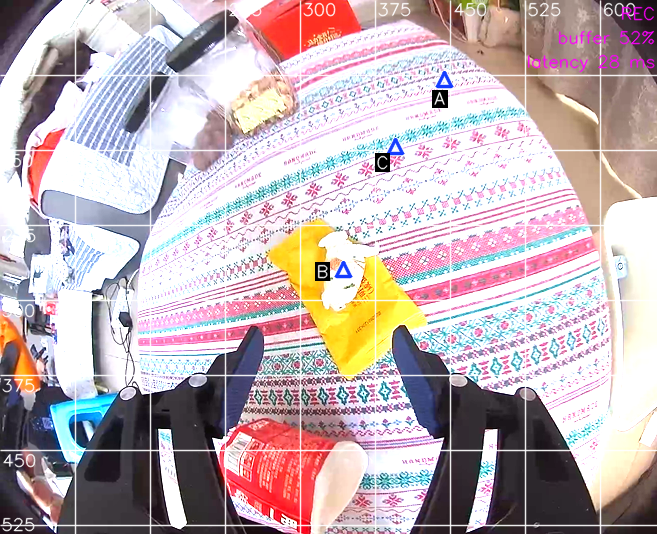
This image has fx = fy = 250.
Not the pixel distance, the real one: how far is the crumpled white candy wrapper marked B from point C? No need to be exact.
13 centimeters.

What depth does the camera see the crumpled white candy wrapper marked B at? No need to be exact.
18 centimeters.

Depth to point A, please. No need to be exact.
20 centimeters.

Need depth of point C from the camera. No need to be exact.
21 centimeters.

